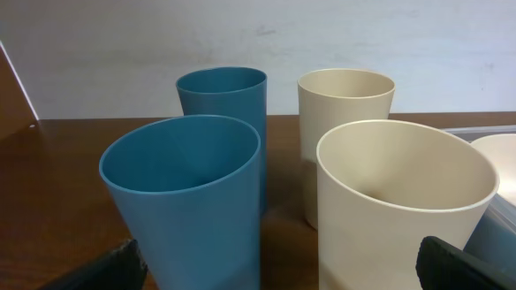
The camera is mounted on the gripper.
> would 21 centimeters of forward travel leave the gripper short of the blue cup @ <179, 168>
No
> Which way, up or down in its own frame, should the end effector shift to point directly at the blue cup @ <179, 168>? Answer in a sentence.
Move the gripper down.
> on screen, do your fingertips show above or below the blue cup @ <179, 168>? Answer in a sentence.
The fingertips appear below the blue cup @ <179, 168> in the photo.
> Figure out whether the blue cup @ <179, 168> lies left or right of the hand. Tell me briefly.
Confirmed: left.
